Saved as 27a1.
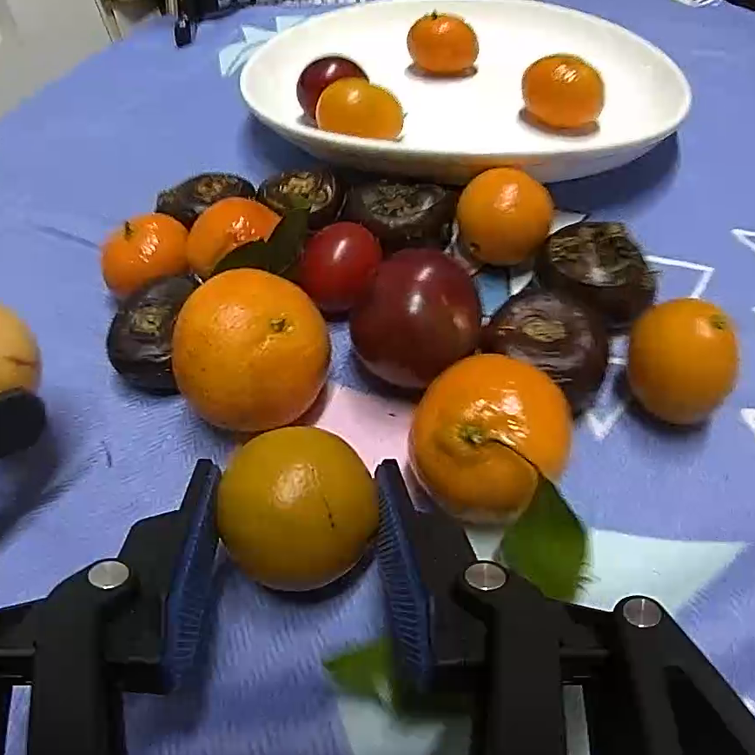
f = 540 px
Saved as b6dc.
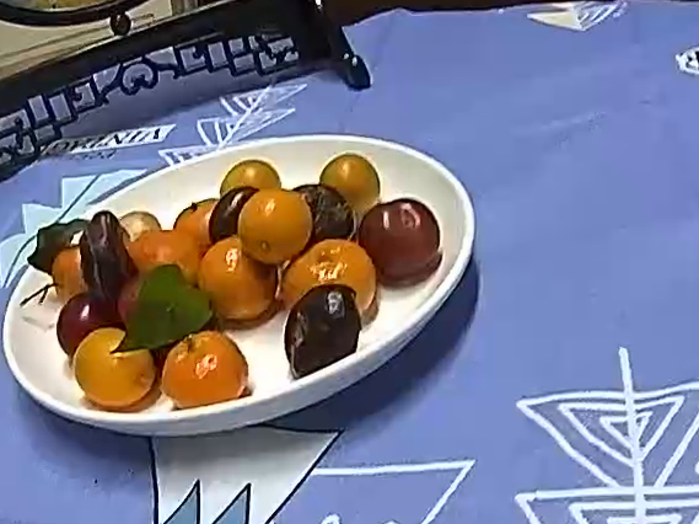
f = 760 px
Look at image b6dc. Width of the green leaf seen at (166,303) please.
41 mm
